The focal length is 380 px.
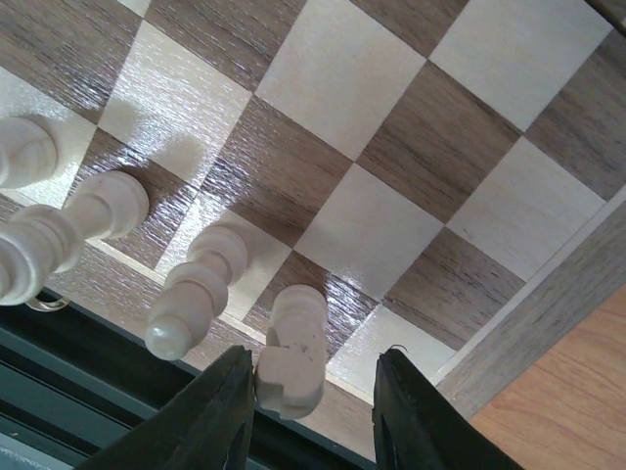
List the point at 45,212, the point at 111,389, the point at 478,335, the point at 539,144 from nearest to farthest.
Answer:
1. the point at 45,212
2. the point at 539,144
3. the point at 478,335
4. the point at 111,389

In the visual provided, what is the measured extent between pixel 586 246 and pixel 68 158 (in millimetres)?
144

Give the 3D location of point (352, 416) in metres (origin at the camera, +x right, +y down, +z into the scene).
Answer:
(0.014, 0.064, 0.133)

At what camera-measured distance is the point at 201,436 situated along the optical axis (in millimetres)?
60

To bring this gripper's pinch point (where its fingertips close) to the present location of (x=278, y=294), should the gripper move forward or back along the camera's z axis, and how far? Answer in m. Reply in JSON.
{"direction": "forward", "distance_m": 0.020}

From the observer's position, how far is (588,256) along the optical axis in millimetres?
106

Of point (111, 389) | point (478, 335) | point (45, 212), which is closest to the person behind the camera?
point (45, 212)

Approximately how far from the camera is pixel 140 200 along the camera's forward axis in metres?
0.102

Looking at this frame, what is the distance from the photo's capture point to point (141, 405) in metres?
0.168

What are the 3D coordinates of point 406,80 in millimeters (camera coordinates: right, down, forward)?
(22, -37, 92)

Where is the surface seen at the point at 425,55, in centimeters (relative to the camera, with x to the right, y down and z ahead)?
(2.7, -4.2, 9.0)

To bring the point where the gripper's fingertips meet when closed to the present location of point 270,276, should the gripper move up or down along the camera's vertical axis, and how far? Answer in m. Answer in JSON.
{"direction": "up", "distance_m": 0.021}

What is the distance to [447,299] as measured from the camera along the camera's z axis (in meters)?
0.113

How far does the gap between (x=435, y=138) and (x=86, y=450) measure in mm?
205

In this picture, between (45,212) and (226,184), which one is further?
(226,184)

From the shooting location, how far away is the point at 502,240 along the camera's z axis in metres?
0.106

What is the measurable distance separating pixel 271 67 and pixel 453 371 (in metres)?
0.106

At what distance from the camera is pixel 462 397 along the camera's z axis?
0.127 m

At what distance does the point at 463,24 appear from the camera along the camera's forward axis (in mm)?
87

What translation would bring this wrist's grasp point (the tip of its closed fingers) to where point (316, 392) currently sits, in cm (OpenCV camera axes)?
(0.0, 0.2, -0.9)

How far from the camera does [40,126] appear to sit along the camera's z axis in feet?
0.330

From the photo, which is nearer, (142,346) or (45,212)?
(45,212)

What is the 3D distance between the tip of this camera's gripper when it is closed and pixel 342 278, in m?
0.028

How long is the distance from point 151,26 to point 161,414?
0.279ft

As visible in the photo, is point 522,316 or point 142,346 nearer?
point 522,316

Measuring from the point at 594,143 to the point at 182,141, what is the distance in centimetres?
10.5
